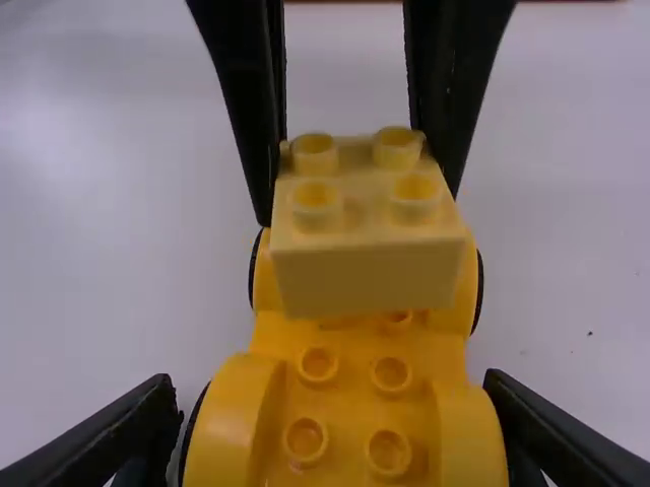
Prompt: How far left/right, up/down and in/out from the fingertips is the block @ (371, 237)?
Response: To get to the block @ (371, 237): 0 inches to the right, 2 inches up and 0 inches back.

